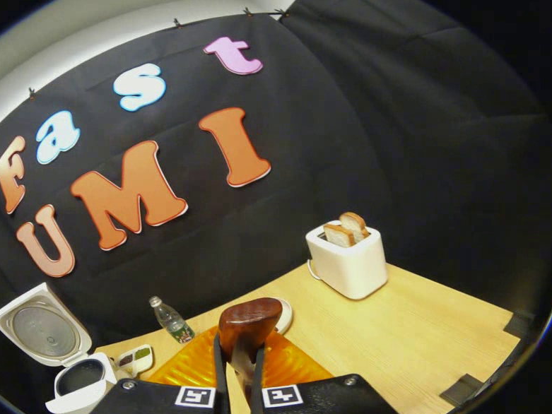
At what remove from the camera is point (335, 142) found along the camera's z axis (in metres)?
0.84

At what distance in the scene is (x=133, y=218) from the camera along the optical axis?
635 mm

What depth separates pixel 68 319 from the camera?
28.0 centimetres

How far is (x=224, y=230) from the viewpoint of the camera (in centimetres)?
73.5

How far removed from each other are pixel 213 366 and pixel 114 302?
2.815ft

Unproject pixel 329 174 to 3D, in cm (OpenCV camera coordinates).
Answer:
(20.4, -13.9, 83.7)

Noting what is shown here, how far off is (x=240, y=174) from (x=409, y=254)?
2.627ft

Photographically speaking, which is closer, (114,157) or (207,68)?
(114,157)

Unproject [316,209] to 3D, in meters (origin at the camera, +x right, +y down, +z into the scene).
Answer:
(0.151, 0.009, 0.833)

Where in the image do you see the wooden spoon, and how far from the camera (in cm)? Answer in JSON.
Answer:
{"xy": [248, 326], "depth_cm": 9.1}

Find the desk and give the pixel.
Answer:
[417,333]

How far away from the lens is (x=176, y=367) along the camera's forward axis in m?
0.07

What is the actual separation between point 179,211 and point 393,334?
27.68 inches

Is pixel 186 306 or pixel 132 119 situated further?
pixel 186 306

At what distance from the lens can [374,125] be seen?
30.68 inches

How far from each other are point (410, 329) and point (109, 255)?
0.90 meters

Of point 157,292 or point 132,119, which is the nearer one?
point 132,119

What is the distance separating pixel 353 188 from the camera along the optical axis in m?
0.88

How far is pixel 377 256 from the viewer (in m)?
0.45
